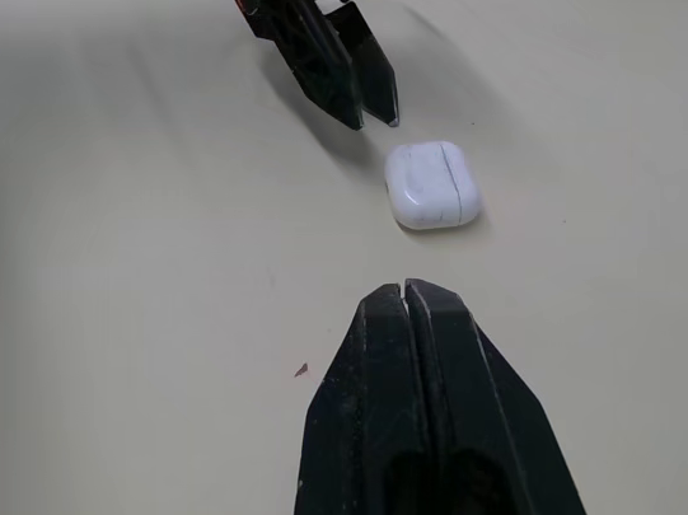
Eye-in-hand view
[INFO] pixel (433,29) behind pixel (420,365) (depth) (inches): 10.7
[INFO] pixel (263,254) / pixel (243,92) distance (inches): 4.7
[INFO] pixel (243,92) or pixel (333,37) in front: pixel (333,37)
[INFO] camera range to pixel (412,239) (inches): 9.2
[INFO] 3D distance between pixel (412,239) and pixel (333,37) (inches): 4.0
[INFO] pixel (263,254) camera range (inches): 8.9
